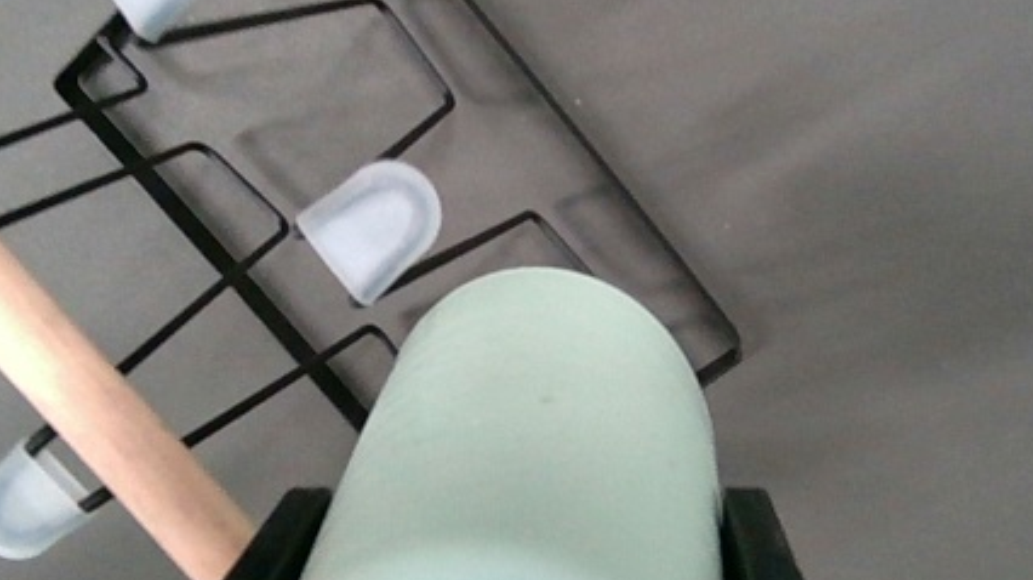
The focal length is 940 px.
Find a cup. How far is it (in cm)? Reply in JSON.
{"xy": [517, 549], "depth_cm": 11.4}
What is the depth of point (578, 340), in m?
0.168
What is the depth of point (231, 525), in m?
0.172
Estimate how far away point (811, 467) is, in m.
0.338
